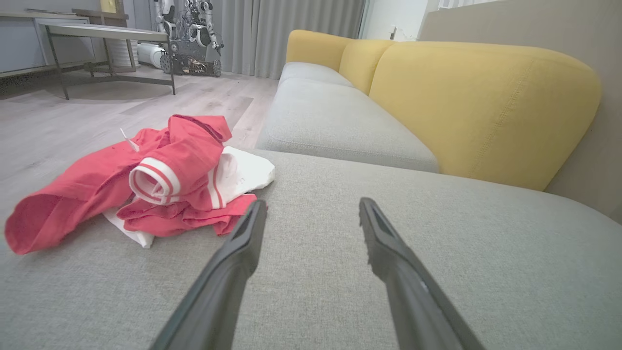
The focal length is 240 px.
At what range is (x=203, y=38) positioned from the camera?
2888 millimetres

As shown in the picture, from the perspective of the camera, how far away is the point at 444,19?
54.66 inches

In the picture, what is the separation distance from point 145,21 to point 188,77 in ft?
3.864

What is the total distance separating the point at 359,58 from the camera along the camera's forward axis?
6.209ft

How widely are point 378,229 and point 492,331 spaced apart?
9.17 inches

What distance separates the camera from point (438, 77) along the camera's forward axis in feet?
2.821

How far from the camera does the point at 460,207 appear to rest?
1.257 ft

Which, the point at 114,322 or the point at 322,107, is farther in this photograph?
the point at 322,107

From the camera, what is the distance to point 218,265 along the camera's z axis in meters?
0.072

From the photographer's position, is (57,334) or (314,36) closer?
(57,334)

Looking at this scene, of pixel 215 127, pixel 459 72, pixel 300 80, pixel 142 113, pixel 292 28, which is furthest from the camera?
pixel 292 28

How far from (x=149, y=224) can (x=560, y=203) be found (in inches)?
30.31

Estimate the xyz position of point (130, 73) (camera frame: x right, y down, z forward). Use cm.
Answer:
(-198.3, -123.2, 253.0)

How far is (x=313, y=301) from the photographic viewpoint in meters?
0.217

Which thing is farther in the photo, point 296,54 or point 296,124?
point 296,54

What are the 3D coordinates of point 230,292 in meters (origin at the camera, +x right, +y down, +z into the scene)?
(-0.023, 0.031, 0.067)

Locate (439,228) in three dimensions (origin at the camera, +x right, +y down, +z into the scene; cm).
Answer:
(17.6, 6.0, 32.5)

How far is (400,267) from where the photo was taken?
6.9 cm

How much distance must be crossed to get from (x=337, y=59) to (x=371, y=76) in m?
1.220

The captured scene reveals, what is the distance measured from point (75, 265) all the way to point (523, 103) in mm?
879

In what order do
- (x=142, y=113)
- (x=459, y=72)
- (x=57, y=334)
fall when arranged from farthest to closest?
(x=142, y=113)
(x=459, y=72)
(x=57, y=334)

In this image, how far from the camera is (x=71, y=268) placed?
0.687 ft

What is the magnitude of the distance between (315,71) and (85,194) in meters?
2.053
